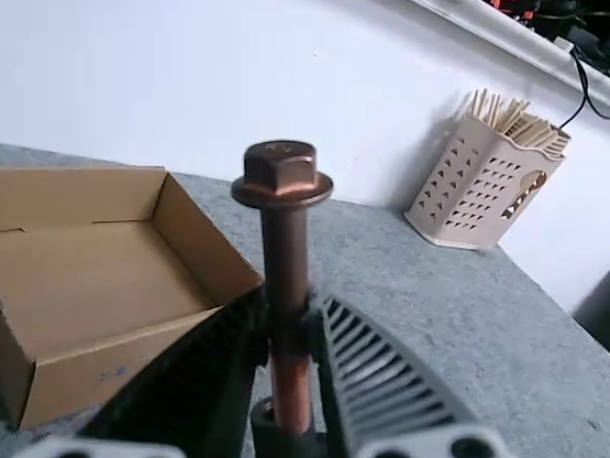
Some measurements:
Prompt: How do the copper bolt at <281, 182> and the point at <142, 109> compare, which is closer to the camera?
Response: The copper bolt at <281, 182>.

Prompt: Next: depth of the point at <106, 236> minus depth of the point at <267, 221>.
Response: 273 mm.

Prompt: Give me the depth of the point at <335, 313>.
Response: 111 mm.

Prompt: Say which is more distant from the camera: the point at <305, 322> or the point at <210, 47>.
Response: The point at <210, 47>.

